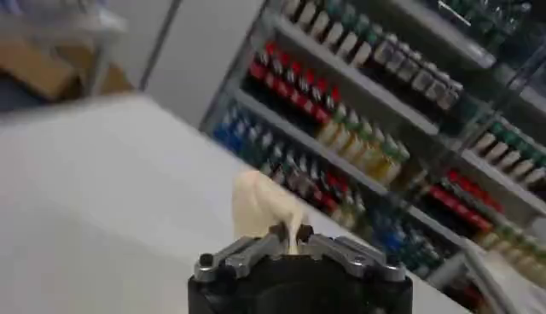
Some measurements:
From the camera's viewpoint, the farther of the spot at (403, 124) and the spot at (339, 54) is the spot at (403, 124).
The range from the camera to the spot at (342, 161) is one hundred thirty-four centimetres.
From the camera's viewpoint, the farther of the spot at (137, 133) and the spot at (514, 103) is the spot at (514, 103).
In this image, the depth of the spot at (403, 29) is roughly one hundred forty-two centimetres.
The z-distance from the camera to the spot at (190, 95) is two hundred three centimetres.
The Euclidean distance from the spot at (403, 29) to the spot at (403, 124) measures forty-nine centimetres.
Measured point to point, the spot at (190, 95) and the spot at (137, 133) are one hundred sixty-five centimetres apart.
